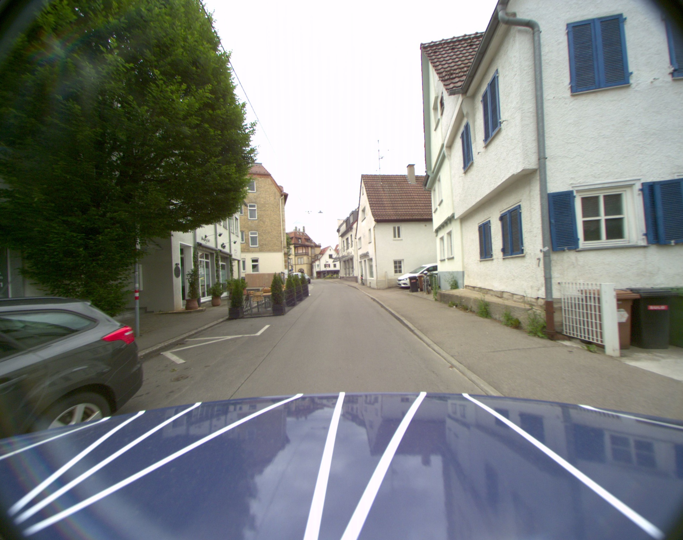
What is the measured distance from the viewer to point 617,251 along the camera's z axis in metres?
4.19

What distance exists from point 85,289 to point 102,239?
133cm

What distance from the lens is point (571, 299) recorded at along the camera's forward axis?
417 centimetres

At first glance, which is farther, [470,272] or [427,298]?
[427,298]

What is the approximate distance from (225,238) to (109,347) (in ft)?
50.1

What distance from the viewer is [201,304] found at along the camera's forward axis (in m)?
12.0

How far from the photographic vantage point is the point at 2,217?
478 cm

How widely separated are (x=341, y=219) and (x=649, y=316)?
40642 millimetres

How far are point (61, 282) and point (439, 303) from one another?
10469mm

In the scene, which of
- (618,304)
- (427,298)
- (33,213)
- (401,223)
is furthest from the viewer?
(401,223)

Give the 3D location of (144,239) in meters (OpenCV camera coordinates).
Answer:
(-4.70, -0.78, 5.67)

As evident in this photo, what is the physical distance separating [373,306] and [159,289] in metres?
8.69

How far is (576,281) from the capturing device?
4.22 meters

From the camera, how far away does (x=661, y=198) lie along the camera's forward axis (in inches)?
154

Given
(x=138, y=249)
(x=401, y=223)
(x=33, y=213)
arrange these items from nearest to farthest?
(x=33, y=213) < (x=138, y=249) < (x=401, y=223)

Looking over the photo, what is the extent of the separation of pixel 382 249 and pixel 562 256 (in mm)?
13448

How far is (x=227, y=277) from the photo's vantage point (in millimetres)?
16913

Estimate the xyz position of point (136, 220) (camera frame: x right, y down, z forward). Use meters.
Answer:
(-5.22, -1.33, 6.08)

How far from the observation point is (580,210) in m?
4.28

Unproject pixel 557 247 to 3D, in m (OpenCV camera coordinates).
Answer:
(3.79, -0.44, 4.22)

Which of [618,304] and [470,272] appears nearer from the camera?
[618,304]

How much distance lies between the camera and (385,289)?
1746 centimetres

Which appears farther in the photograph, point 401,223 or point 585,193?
point 401,223
